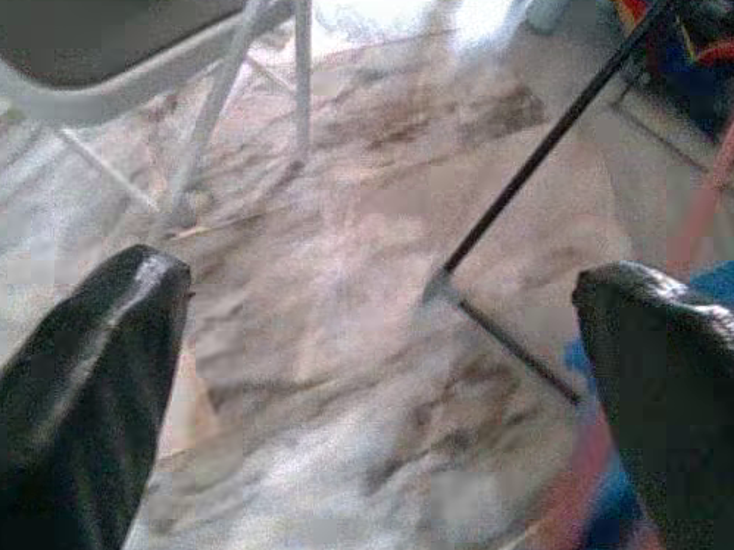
the surface at column 115, row 512 camera distance (millimeters) = 71
depth offset the surface at column 502, row 486 relative to the surface at column 197, row 518 (millimeters) = 120
greater camera distance (the surface at column 468, row 381, the surface at column 152, row 238) = surface at column 468, row 381
distance the surface at column 115, row 512 to the surface at column 468, row 381 (millimeters) = 895
true distance the surface at column 468, row 538 to the surface at column 197, row 518 (millimeters) = 364
distance between the surface at column 339, row 502 and the surface at column 152, row 238 (millimeters) = 429
the surface at column 339, row 502 depth from viewpoint (millimeters) = 815
